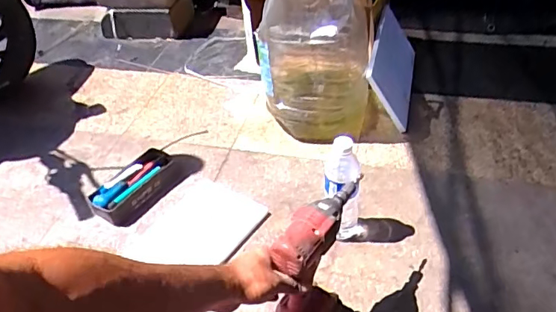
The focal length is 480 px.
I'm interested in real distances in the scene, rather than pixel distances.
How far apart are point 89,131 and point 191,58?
0.419 m

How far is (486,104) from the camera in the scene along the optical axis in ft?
4.135

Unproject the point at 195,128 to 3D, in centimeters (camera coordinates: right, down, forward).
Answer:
(-21.1, -7.2, 123.5)

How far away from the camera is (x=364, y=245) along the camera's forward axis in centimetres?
94.1

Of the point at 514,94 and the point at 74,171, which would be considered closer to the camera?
the point at 74,171

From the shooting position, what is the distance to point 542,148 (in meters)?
1.114

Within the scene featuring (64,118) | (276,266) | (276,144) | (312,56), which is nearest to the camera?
(276,266)

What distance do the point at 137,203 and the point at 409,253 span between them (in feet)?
1.856

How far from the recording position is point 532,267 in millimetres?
869

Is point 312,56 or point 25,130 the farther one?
point 25,130

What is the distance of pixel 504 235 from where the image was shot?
0.923 m

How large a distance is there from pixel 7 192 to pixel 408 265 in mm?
885

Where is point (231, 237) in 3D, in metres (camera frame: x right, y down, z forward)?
(-0.097, 0.170, 1.005)

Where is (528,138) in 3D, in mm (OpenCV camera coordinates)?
(593, -42, 1145)

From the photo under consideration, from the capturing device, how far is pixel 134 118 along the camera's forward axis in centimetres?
126.0

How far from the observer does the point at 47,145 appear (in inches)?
47.31

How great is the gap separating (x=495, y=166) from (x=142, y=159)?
790 millimetres

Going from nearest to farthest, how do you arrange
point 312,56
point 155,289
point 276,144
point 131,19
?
point 155,289 → point 312,56 → point 276,144 → point 131,19

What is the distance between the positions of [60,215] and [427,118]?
0.895 meters

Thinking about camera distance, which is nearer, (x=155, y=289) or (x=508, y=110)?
(x=155, y=289)

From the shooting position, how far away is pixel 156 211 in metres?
1.025

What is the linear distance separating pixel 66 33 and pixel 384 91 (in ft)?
3.781

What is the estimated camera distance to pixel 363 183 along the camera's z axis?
1.069 meters
